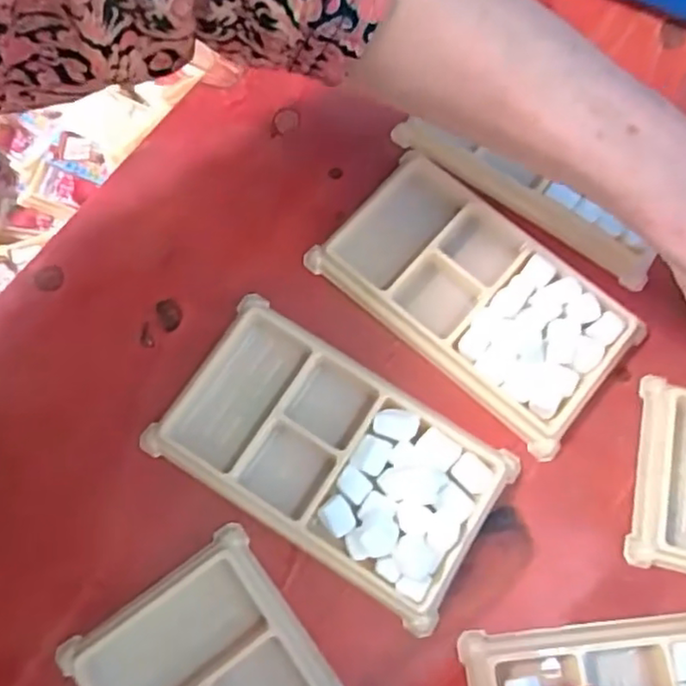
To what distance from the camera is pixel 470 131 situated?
220 mm

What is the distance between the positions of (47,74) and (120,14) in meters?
0.038

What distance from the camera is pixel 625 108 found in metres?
0.200

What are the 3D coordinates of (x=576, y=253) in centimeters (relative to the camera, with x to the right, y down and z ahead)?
(11.0, -4.2, 30.2)

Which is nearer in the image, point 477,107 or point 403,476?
point 477,107

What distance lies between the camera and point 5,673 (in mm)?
240

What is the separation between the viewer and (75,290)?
285 mm

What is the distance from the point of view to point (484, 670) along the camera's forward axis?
9.42 inches

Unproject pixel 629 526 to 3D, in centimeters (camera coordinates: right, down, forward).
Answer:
(12.0, 7.7, 26.7)

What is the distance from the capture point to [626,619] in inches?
10.06

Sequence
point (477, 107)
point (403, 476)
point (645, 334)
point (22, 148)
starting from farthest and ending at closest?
point (22, 148)
point (645, 334)
point (403, 476)
point (477, 107)

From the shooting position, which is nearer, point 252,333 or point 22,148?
point 252,333

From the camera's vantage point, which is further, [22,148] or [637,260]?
[22,148]

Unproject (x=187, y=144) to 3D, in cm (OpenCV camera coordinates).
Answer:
(-7.6, -9.7, 31.2)

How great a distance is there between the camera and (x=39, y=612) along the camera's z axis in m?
0.246

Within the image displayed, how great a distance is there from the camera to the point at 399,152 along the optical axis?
0.314 m

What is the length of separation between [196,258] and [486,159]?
0.144 meters

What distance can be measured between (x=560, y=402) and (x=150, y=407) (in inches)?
6.90

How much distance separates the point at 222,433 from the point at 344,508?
0.061 metres

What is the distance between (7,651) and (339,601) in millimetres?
127

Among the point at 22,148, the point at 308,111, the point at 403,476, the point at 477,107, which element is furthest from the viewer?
the point at 22,148

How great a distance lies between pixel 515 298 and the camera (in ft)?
0.922

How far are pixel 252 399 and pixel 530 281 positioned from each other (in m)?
0.134
